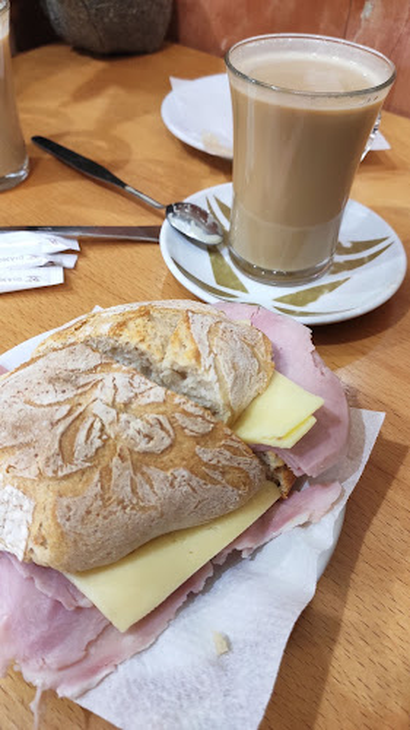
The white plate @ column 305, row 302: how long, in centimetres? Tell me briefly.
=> Taking its longest dimension, the white plate @ column 305, row 302 measures about 12.5 cm.
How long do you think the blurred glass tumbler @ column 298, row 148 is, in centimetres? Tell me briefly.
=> Taking its longest dimension, the blurred glass tumbler @ column 298, row 148 measures about 12.1 cm.
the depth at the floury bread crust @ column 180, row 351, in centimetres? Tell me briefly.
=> Along the camera's viewing axis, the floury bread crust @ column 180, row 351 is 34.1 cm out.
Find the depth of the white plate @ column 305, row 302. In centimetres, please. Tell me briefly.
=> From the lens, the white plate @ column 305, row 302 is about 43.0 cm away.
